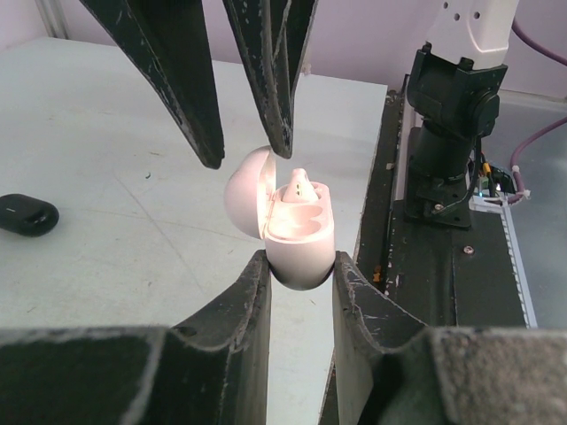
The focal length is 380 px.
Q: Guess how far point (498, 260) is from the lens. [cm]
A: about 35.2 centimetres
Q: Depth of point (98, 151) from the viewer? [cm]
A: about 49.5 centimetres
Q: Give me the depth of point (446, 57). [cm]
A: about 34.2 centimetres
